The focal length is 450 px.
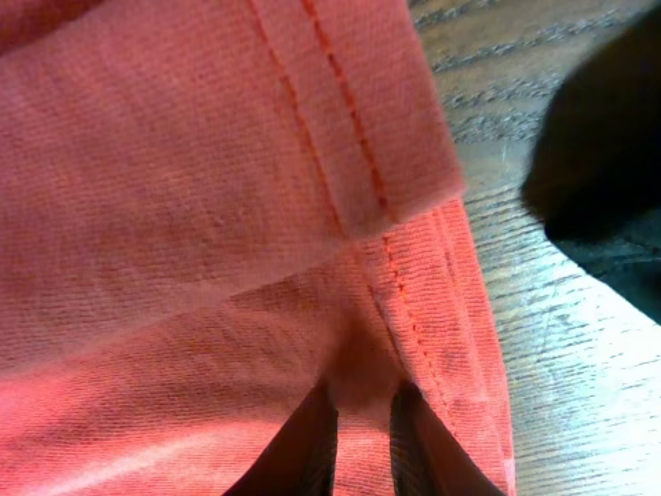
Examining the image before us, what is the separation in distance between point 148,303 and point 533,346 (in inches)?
2.90

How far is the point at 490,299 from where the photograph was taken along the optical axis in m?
0.083

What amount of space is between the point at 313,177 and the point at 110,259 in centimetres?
3.8

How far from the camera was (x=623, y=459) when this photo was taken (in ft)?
0.327

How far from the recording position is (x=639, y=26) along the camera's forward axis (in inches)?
2.31

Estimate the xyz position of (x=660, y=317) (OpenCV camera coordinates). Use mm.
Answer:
(54, 11, 69)

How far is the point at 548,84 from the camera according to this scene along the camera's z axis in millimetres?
64

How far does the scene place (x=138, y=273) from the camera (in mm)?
79

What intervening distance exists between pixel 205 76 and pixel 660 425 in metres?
0.115

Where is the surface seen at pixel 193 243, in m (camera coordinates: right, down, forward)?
(-0.023, -0.001, 0.076)

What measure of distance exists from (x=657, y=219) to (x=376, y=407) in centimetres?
6.1

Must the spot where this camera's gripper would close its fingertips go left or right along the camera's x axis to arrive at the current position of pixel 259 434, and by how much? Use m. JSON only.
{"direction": "left", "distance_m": 0.022}

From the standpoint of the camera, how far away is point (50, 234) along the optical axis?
78 millimetres

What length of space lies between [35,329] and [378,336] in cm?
6.2

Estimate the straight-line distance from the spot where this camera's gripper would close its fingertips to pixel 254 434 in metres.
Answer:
0.025

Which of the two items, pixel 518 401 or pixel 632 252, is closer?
pixel 632 252

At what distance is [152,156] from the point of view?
2.82 inches

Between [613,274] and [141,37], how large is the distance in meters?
0.080

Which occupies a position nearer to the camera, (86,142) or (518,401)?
(86,142)

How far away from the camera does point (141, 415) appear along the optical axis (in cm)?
9.8

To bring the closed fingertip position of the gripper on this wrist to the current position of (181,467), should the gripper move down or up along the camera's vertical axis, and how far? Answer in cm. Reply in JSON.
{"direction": "down", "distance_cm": 1.8}

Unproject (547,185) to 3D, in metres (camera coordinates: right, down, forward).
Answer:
(0.036, -0.010, 0.071)

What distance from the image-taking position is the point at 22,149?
0.073m

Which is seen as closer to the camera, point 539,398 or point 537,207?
point 537,207

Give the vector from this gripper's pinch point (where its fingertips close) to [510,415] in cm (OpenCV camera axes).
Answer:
(3.3, 0.3, 0.2)
